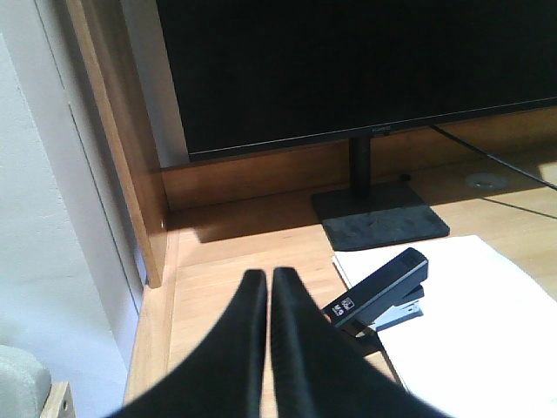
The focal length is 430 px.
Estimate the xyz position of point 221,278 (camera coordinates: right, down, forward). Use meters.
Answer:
(-0.063, 0.117, 0.589)

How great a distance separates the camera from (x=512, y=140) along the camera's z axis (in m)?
0.814

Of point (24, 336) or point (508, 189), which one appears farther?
point (508, 189)

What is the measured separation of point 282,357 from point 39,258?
537 mm

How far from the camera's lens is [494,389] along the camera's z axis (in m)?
0.389

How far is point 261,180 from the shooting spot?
2.532ft

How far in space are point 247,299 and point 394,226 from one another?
57.1 centimetres

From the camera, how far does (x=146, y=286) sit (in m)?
0.585

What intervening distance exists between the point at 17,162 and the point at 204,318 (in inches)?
10.78

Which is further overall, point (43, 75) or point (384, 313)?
point (43, 75)

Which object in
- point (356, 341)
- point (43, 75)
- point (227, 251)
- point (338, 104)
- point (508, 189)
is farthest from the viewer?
point (508, 189)

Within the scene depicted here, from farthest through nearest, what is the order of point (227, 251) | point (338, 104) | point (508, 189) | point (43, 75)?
point (508, 189) > point (227, 251) > point (338, 104) > point (43, 75)

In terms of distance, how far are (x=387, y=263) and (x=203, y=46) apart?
12.92 inches

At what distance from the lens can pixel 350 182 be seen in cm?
74.0

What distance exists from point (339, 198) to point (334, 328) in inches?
25.62

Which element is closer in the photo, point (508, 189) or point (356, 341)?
point (356, 341)

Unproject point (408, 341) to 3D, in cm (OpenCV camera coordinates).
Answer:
(14.5, 15.3, 44.7)

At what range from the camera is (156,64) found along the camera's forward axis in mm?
673

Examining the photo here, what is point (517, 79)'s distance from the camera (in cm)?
58.5

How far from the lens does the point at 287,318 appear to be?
8.9cm

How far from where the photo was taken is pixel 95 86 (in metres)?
0.456

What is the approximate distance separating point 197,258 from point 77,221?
0.176m

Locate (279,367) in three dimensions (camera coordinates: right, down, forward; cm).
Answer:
(0.3, 3.7, 9.1)
